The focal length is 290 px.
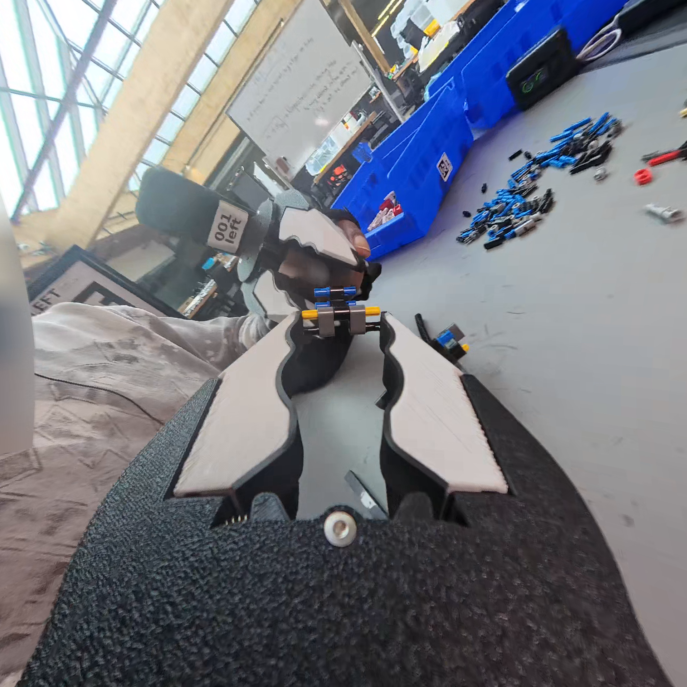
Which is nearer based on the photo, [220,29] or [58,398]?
[58,398]

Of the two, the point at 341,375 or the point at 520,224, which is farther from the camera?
the point at 341,375

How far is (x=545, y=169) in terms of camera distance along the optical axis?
31.7 cm

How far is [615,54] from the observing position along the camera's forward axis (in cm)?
35.5

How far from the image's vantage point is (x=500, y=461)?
0.068 metres

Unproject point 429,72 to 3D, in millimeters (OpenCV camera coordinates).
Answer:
(703, -2215, 2356)

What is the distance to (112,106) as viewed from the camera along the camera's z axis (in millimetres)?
4025

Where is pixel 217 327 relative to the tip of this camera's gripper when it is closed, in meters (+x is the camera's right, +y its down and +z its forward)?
(-0.201, -0.011, 0.309)

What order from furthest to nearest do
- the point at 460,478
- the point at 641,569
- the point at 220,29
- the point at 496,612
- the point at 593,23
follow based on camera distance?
the point at 220,29 > the point at 593,23 > the point at 641,569 > the point at 460,478 > the point at 496,612

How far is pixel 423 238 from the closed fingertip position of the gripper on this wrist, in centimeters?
33.8

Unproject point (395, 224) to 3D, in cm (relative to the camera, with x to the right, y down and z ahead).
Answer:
(7.6, -17.5, 42.3)

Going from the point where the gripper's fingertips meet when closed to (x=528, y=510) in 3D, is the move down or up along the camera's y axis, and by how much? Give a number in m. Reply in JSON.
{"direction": "down", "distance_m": 0.048}

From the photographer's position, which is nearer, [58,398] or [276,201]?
[276,201]

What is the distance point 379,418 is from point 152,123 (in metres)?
5.785

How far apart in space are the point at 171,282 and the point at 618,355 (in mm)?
5764

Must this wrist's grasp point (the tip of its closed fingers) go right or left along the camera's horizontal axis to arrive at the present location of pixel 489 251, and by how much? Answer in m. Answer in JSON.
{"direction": "right", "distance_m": 0.152}

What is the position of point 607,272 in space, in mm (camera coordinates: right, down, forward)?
(177, -47, 193)

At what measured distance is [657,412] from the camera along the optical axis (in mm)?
134

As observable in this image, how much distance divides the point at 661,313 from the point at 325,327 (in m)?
0.183

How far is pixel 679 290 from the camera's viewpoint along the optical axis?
0.158m

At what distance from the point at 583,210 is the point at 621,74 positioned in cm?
23.3

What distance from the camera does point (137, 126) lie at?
415.7 centimetres

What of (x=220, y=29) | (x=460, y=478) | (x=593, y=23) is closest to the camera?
(x=460, y=478)

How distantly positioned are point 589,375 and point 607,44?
51.8 cm

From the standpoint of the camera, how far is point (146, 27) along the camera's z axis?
407.1 centimetres

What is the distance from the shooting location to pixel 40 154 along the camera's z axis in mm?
4251

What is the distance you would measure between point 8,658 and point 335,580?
27.1 cm
